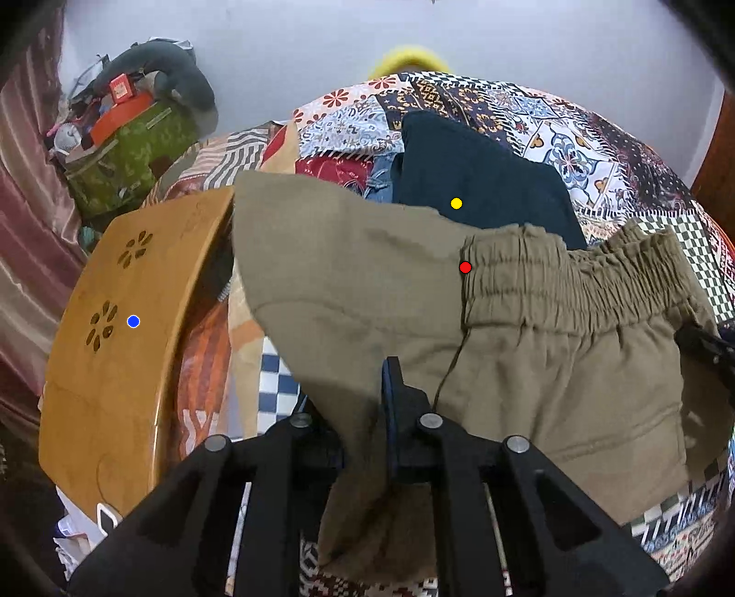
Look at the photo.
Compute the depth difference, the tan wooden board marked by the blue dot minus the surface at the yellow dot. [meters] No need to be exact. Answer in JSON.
{"value_m": 0.07}
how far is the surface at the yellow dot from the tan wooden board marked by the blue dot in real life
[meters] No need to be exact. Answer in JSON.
{"value_m": 0.36}
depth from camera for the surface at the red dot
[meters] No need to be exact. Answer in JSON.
{"value_m": 0.13}
